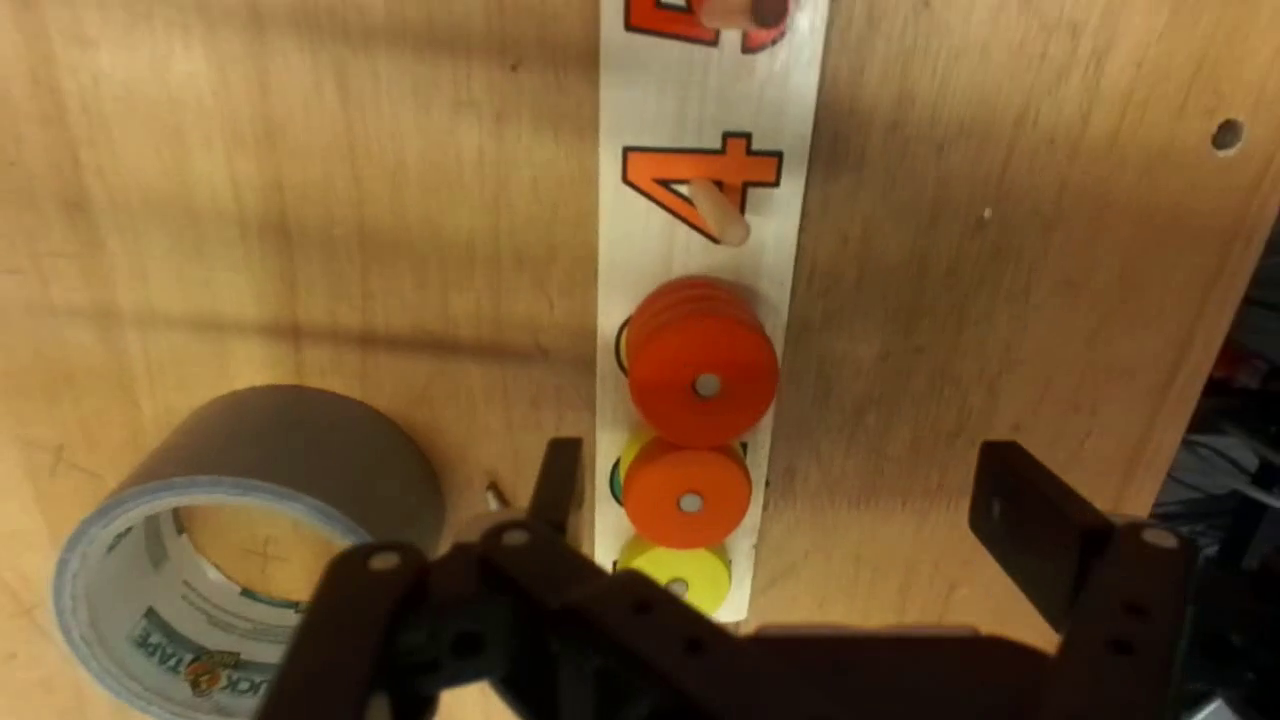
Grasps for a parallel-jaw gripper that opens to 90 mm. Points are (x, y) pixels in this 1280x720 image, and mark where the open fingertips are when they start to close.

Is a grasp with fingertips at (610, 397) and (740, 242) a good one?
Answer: Yes

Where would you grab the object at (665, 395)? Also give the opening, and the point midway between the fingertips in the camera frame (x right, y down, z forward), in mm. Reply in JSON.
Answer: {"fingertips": [[590, 370], [791, 304]], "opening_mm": 60, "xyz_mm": [13, -7, 207]}

